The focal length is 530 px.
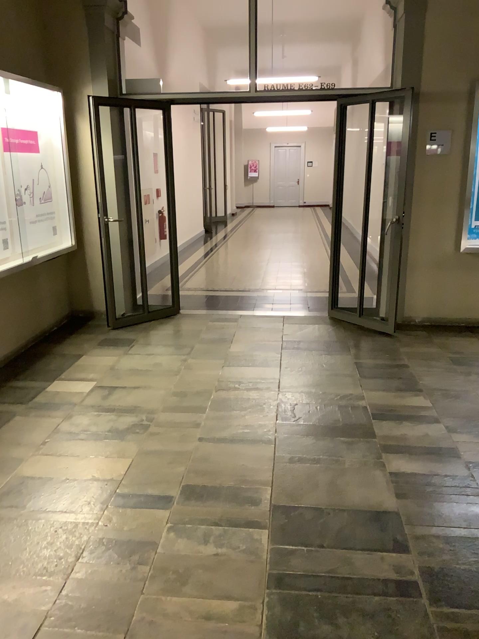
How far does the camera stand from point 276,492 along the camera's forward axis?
256 centimetres

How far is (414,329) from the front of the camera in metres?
4.99

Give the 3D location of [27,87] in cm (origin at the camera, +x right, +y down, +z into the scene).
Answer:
(-171, -182, 430)

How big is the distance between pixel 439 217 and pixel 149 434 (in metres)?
3.39

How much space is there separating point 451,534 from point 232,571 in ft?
3.11

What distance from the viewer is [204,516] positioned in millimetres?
2391

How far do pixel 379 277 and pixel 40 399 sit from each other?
301 cm

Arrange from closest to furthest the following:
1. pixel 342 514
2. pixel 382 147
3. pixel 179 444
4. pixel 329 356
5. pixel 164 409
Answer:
pixel 342 514 → pixel 179 444 → pixel 164 409 → pixel 329 356 → pixel 382 147

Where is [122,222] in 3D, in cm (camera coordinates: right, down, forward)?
(-109, -85, 498)

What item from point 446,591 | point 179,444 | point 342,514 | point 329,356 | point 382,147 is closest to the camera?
point 446,591

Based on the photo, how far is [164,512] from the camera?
7.97 ft

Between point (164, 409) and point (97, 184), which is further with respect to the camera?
point (97, 184)

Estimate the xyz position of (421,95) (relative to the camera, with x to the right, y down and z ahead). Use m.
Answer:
(1.68, -1.99, 4.86)

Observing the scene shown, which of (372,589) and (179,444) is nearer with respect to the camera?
(372,589)

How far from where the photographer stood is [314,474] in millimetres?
2703

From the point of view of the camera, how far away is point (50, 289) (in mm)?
4871

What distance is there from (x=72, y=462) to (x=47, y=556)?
73cm

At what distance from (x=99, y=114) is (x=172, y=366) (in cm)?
235

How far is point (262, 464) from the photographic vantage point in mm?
2805

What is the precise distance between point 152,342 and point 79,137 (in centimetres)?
197

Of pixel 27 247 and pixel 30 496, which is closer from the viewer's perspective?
pixel 30 496

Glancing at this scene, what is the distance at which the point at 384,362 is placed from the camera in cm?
423

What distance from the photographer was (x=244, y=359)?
427 centimetres
